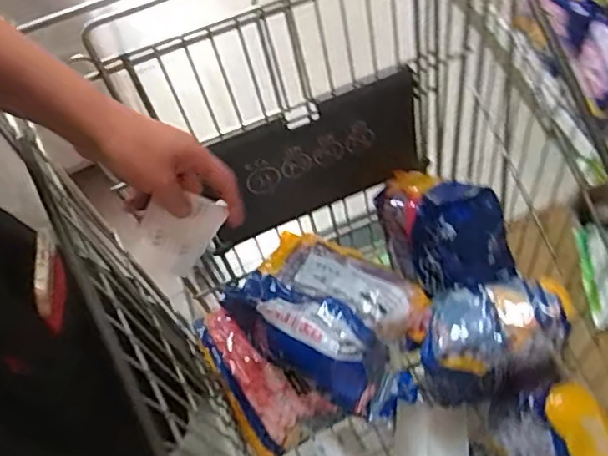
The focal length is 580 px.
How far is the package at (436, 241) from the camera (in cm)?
68.1
